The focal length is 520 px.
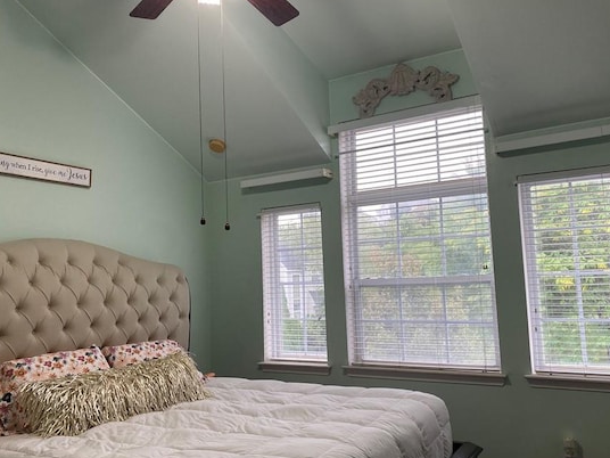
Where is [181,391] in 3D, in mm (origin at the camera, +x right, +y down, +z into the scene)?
(-661, 868, 2805)

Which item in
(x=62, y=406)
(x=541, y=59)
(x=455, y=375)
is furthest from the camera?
(x=455, y=375)

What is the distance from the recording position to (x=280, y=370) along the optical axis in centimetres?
403

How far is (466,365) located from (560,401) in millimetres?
578

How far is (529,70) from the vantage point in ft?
9.37

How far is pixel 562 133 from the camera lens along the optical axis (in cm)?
310

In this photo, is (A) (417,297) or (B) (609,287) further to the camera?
(A) (417,297)

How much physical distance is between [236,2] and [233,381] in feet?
7.61

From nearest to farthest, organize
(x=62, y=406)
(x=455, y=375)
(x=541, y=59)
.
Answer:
(x=62, y=406) → (x=541, y=59) → (x=455, y=375)

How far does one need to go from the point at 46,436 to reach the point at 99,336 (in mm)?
1087

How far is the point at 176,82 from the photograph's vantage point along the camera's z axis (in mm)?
3562

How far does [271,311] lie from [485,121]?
2.14 m

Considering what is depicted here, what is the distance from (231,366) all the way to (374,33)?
2761 millimetres

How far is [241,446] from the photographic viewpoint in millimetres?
1957

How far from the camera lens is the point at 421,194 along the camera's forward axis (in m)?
3.62

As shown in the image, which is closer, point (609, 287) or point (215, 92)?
point (609, 287)

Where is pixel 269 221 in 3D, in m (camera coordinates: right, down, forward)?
(-0.29, -0.06, 4.25)

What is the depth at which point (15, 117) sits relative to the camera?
303cm

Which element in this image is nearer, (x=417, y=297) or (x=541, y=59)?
(x=541, y=59)

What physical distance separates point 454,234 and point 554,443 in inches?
54.4

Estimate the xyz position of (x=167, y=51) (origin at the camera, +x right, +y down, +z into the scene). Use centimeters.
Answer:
(-87, -113, 334)

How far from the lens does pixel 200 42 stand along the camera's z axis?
3275 mm

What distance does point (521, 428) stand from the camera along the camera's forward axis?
3174 mm
